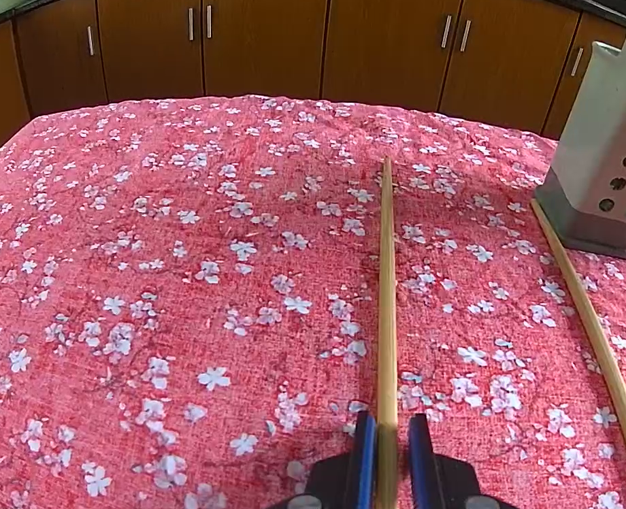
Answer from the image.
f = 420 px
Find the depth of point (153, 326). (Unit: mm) 151 millimeters
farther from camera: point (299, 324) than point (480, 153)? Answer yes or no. no
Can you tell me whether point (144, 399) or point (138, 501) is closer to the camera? point (138, 501)
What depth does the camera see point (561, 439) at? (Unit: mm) 114 millimeters
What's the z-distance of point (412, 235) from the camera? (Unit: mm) 193 millimeters
